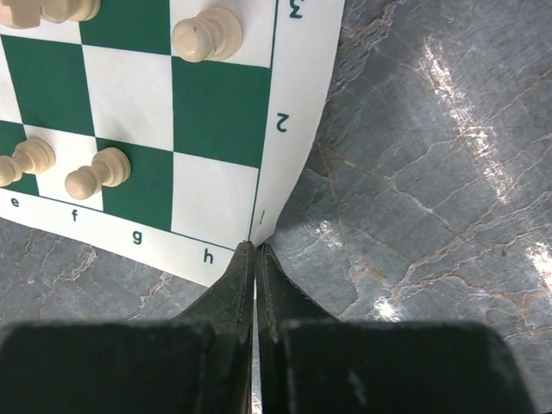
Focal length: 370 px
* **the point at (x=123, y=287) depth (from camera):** 201 millimeters
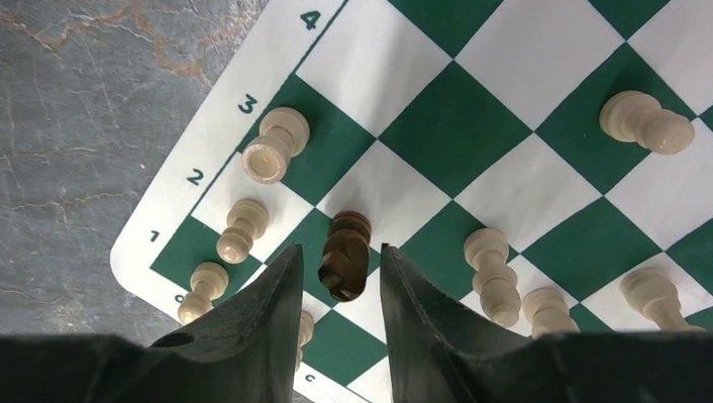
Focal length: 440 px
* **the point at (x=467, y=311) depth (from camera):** 91 millimeters
